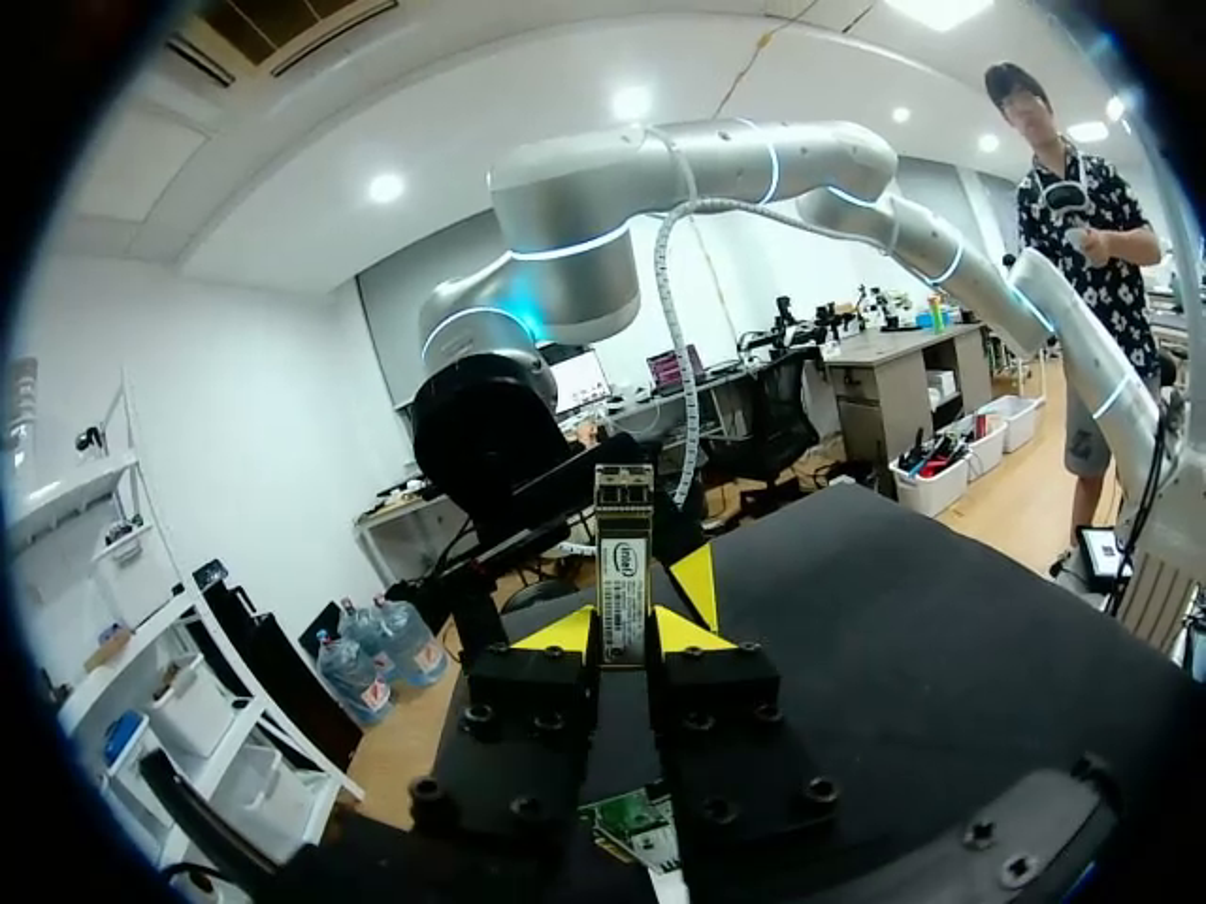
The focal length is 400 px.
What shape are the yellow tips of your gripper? The yellow tips look triangular.
Compute the depth of the optical module at (622, 537) in camera coordinates. 11.3 centimetres
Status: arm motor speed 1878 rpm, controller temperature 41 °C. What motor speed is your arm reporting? My arm motor speed is reported as 1878 rpm.
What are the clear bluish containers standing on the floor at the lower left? Large water bottles
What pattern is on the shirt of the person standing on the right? The shirt is black with a white floral pattern.
Can I get the width of the optical module at (622, 537)? 1.4 centimetres
